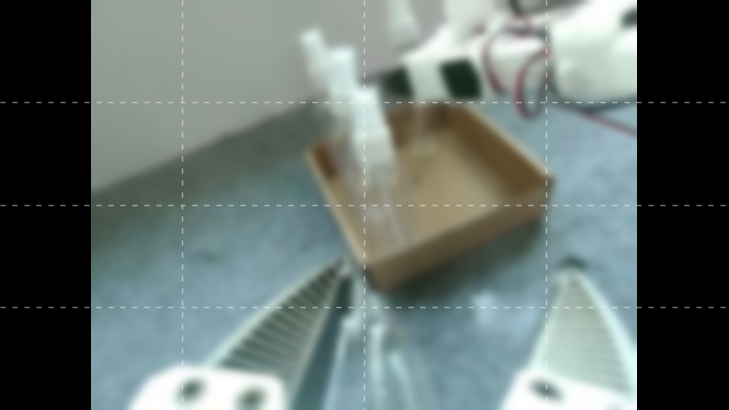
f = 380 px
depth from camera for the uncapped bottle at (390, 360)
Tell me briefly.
About 25.6 centimeters.
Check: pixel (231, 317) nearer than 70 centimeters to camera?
Yes.
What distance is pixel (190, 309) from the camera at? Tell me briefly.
Approximately 32.0 centimeters.
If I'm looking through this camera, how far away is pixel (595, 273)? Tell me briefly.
Maybe 26.4 centimeters.
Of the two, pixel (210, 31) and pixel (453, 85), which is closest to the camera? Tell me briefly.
Pixel (453, 85), it seems.
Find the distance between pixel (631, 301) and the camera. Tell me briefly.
24.6 centimeters.
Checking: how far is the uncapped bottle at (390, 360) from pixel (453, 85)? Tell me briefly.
Close to 18.2 centimeters.
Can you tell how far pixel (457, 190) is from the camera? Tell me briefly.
It's roughly 33.7 centimeters from the lens.
